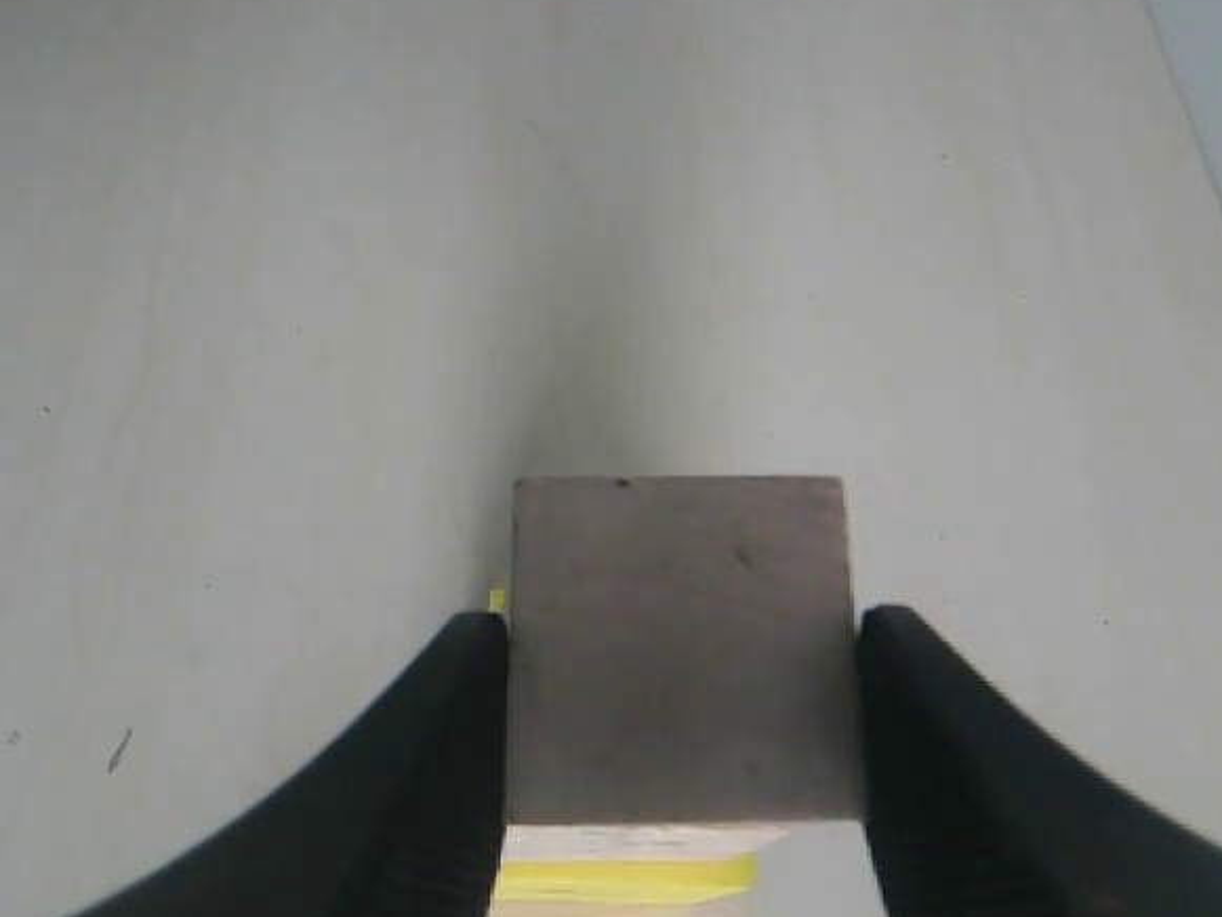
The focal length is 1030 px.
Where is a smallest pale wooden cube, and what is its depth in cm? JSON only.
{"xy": [684, 690], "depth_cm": 9.9}
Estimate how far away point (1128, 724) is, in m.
0.40
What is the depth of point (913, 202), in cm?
51.5
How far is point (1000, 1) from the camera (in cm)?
60.4
